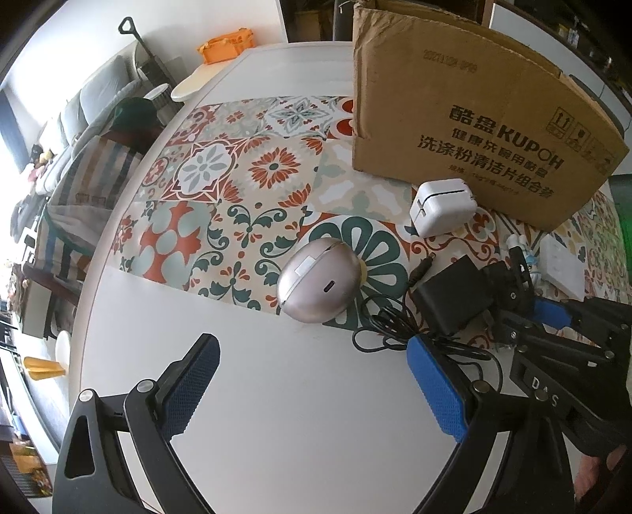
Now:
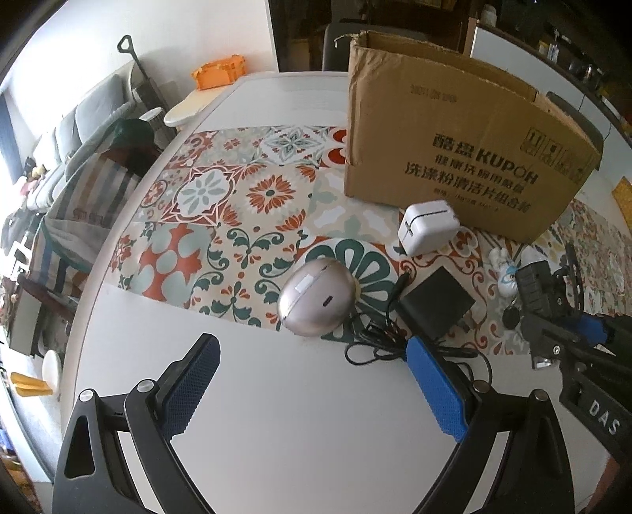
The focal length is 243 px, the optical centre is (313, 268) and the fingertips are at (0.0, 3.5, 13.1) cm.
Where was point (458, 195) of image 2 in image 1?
[476, 174]
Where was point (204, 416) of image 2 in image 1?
[206, 409]
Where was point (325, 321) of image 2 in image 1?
[327, 307]
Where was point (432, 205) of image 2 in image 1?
[447, 183]
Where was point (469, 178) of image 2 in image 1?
[489, 156]
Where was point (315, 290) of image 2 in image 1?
[316, 273]
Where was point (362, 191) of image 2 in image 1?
[371, 166]
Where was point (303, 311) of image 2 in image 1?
[303, 296]
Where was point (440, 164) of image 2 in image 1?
[457, 139]
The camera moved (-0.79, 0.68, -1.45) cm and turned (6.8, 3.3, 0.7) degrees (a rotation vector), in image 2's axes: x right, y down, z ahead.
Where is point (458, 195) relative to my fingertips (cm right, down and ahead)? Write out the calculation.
In image 1: (476, 174)
Lens distortion: too large to triangulate
Depth by eye ≈ 18.4 cm
Right of the camera ≈ 13.0 cm
Down from the camera ≈ -6.6 cm
From the fingertips = (right, down, depth) - fingertips = (13.0, -6.6, 18.4) - (0.0, 3.5, 13.1) = (13.0, -10.1, 5.3) cm
Would the fingertips close on that exact spot? no
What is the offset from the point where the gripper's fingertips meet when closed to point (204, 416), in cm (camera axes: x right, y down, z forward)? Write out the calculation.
In image 1: (206, 409)
Lens distortion: too large to triangulate
Depth by eye ≈ 15.6 cm
Right of the camera ≈ -8.8 cm
Down from the camera ≈ 11.9 cm
From the fingertips = (right, down, depth) - fingertips = (-8.8, 11.9, 15.6) - (0.0, 3.5, 13.1) = (-8.8, 8.4, 2.5) cm
Would the fingertips close on that exact spot? no
